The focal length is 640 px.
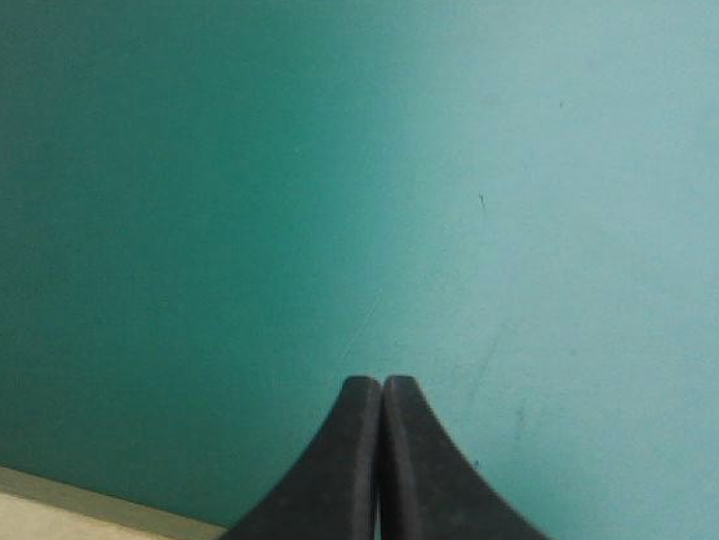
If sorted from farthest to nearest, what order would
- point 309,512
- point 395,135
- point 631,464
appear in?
point 395,135 → point 631,464 → point 309,512

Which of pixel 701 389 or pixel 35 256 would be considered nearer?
pixel 701 389

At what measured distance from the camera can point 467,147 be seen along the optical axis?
453 mm

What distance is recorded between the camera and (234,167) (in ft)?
1.615

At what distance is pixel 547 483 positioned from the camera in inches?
14.69

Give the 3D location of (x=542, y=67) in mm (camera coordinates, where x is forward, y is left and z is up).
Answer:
(459, -133, 147)

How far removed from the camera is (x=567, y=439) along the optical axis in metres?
0.378

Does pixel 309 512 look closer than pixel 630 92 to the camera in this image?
Yes

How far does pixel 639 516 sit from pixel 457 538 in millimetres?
339

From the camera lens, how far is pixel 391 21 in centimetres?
50.5

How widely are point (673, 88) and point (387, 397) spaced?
408 millimetres

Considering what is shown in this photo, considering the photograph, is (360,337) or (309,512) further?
(360,337)

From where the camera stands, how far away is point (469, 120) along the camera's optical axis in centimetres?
46.0

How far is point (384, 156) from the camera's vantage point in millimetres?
466

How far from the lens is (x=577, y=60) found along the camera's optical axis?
45.4 cm

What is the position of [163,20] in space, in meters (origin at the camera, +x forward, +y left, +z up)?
(0.550, 0.168, 0.214)

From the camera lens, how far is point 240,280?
1.509 feet

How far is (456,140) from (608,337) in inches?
6.77

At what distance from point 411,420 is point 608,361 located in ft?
1.054

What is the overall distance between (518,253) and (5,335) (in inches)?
15.04

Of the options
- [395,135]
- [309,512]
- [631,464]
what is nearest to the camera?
[309,512]

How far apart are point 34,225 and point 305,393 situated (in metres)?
0.267

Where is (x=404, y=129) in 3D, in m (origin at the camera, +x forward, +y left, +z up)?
(0.470, -0.034, 0.104)
